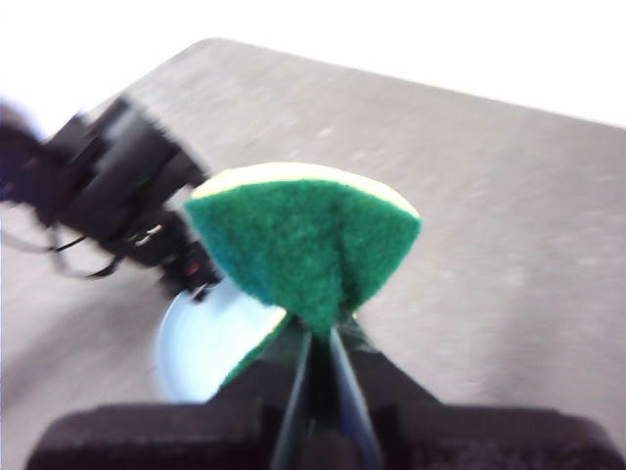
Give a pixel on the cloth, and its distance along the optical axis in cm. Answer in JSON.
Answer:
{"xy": [302, 236], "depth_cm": 11.2}

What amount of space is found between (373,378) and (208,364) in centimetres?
39.8

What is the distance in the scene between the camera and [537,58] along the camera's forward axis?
0.65 meters

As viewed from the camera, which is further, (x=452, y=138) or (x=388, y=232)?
(x=452, y=138)

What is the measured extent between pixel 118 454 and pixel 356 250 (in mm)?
76

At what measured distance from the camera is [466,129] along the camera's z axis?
680 mm

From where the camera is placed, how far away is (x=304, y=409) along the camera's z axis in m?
0.10

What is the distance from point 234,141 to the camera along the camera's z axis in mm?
717

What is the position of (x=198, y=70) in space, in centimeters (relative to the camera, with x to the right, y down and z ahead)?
(-24.5, -32.6, 88.6)

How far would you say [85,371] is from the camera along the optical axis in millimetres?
466

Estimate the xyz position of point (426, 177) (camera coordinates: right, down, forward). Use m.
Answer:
(0.149, -0.079, 0.619)

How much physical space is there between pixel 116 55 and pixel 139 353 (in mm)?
655

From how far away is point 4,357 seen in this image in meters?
0.49

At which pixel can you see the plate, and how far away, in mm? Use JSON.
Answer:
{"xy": [200, 347], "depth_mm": 465}

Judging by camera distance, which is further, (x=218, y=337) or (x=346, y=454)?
(x=218, y=337)

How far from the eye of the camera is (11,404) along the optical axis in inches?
17.64

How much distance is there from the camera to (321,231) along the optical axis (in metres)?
0.11

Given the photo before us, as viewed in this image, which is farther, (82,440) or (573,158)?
(573,158)
